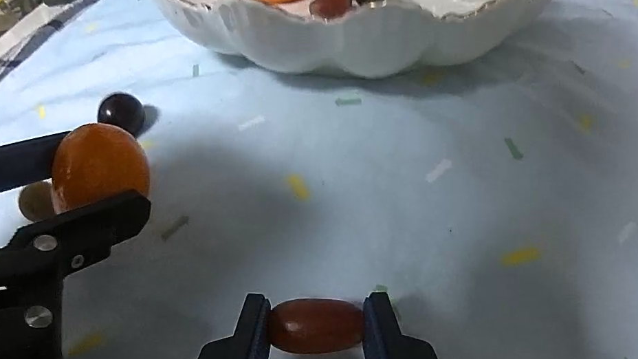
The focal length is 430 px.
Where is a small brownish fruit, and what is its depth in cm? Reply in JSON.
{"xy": [34, 200], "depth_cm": 17.3}
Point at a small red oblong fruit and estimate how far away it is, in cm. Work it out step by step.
Position in the image: (317, 325)
Edge pixels: (315, 298), (315, 354)
Size in pixels = 354 - 298 = 56 px
Real size ~ 1.6 cm
Distance = focal length * real size / size in pixels = 430 * 1.6 / 56 = 12.3 cm
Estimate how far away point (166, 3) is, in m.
0.194
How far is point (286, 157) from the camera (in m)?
0.198
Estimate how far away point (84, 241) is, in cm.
11.6
